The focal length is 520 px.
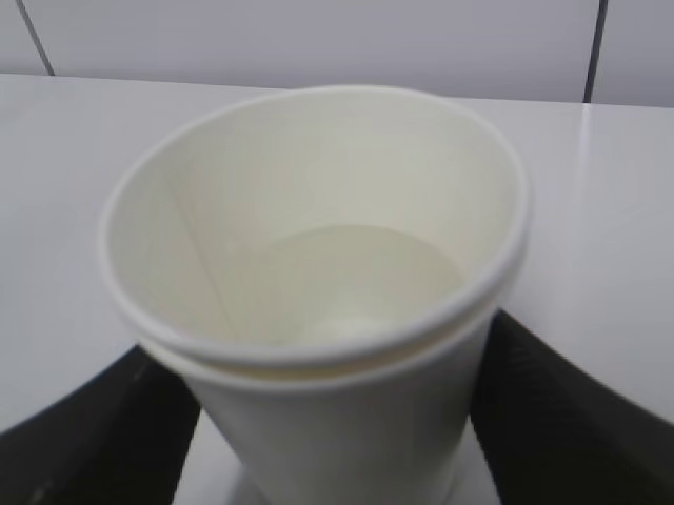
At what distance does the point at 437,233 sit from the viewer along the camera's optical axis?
0.115 m

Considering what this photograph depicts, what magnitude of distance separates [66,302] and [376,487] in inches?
6.40

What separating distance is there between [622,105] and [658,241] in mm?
109

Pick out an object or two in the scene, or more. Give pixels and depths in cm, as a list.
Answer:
- cup (317, 264): 13.5 cm

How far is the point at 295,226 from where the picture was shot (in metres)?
0.128

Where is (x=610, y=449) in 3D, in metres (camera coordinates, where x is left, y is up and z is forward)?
(-0.035, -0.028, 0.068)

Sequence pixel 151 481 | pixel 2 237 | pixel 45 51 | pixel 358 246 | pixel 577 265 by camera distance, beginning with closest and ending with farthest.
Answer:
1. pixel 151 481
2. pixel 358 246
3. pixel 577 265
4. pixel 2 237
5. pixel 45 51

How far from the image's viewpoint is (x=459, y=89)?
31.7 cm

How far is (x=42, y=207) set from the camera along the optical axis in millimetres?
267

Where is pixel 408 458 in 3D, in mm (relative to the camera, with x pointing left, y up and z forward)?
(-12, -39, 90)

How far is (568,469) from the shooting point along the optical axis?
77 millimetres

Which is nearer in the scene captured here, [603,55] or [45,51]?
[603,55]

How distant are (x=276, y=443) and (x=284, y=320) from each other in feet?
0.199

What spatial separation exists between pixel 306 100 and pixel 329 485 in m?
0.076

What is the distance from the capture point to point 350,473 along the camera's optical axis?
0.284 ft

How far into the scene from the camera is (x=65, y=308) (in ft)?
0.670

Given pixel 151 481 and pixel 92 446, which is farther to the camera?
pixel 151 481

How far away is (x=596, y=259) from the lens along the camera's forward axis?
7.33 inches
